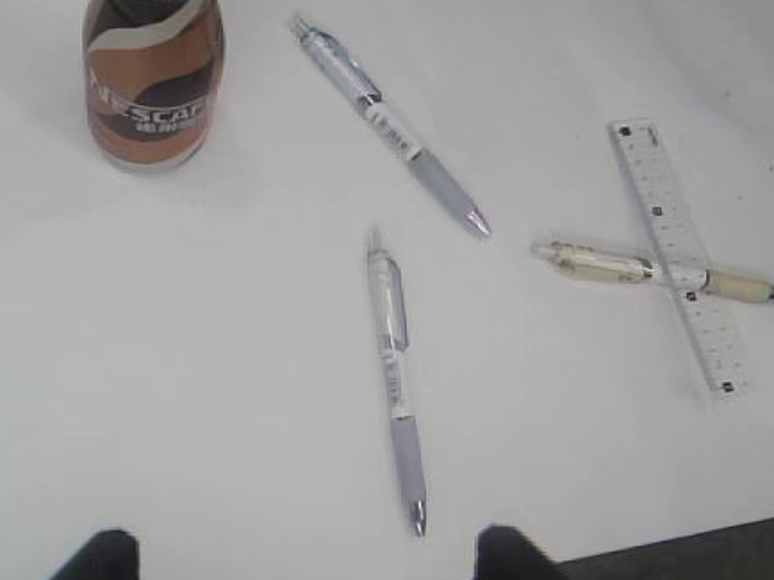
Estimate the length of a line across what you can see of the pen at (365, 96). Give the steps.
Real span: about 15.0 cm
Edge pixels: (295, 16), (487, 235)
Apparent span = sqrt((487 - 295)^2 + (235 - 16)^2) = 291 px
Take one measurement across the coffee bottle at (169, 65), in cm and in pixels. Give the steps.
Real span: about 5.5 cm
Edge pixels: (84, 65), (222, 65)
Apparent span = 222 - 84 = 138 px
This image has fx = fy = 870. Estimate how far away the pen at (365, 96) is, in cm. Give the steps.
Depth = focal length * real span / apparent span = 870 * 15.0 / 291 = 44.8 cm
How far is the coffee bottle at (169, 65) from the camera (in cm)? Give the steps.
Depth = focal length * real span / apparent span = 870 * 5.5 / 138 = 34.7 cm
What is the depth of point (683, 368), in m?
0.46
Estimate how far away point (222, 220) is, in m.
0.42
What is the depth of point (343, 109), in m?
0.45
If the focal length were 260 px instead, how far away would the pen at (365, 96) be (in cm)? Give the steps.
Depth = focal length * real span / apparent span = 260 * 15.0 / 291 = 13.4 cm
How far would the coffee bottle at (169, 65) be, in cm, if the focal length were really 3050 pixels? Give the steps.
Depth = focal length * real span / apparent span = 3050 * 5.5 / 138 = 121.6 cm
